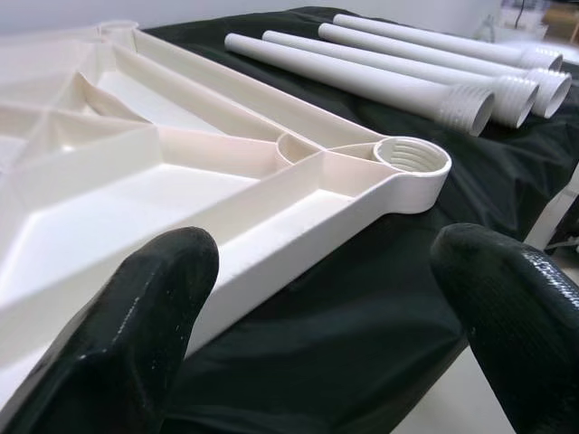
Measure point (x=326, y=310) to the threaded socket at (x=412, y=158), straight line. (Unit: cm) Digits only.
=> 14
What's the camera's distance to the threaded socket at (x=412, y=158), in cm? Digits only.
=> 26
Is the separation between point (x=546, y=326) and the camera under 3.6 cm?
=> No.
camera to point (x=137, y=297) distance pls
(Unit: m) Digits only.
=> 0.06
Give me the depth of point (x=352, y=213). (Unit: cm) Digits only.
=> 21
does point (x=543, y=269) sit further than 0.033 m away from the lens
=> Yes.
